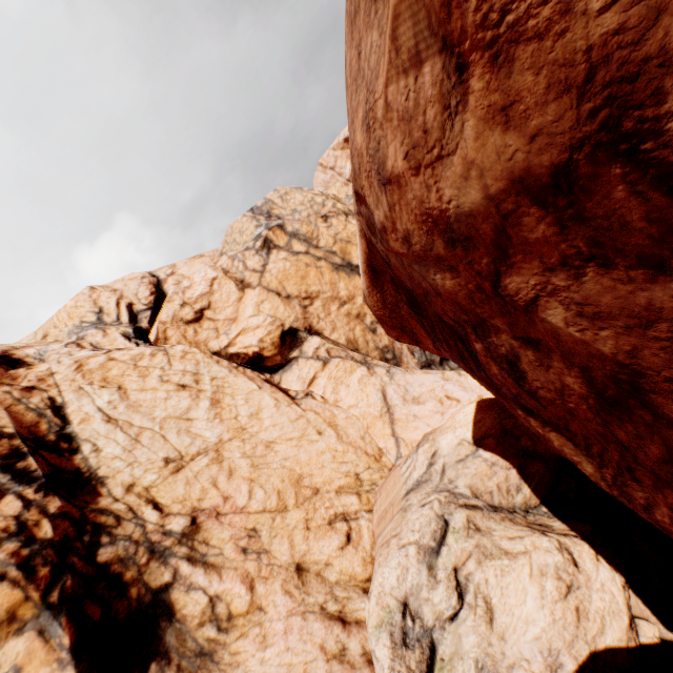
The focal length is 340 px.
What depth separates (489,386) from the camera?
14.3 ft

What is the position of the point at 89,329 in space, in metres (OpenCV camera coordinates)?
(-16.27, -0.45, 22.20)

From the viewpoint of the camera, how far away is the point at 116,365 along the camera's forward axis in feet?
59.4

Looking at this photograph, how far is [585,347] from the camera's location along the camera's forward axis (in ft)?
6.92

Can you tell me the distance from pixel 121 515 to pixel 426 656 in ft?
35.3

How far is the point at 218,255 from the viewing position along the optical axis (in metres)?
28.7

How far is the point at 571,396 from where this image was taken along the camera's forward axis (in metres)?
2.69

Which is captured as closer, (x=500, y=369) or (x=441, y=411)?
(x=500, y=369)

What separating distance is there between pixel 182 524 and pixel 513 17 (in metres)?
15.4

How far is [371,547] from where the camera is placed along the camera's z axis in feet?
42.4

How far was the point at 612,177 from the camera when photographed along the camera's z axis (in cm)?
133

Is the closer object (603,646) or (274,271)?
(603,646)

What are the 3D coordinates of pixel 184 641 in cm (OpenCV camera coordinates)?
(-483, 971, 1070)

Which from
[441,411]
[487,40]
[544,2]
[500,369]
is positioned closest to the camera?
[544,2]

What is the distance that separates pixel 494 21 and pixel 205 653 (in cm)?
1525

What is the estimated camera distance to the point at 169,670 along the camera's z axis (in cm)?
995

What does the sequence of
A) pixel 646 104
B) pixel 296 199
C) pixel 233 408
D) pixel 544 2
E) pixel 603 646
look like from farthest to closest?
pixel 296 199
pixel 233 408
pixel 603 646
pixel 544 2
pixel 646 104

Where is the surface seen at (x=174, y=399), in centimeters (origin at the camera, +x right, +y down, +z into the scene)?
(-849, 327, 1759)

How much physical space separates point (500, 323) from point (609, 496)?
13226 mm

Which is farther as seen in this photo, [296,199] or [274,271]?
[296,199]

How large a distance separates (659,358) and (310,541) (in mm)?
13728

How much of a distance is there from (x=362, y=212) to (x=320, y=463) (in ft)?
46.2

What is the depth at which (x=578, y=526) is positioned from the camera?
984 centimetres
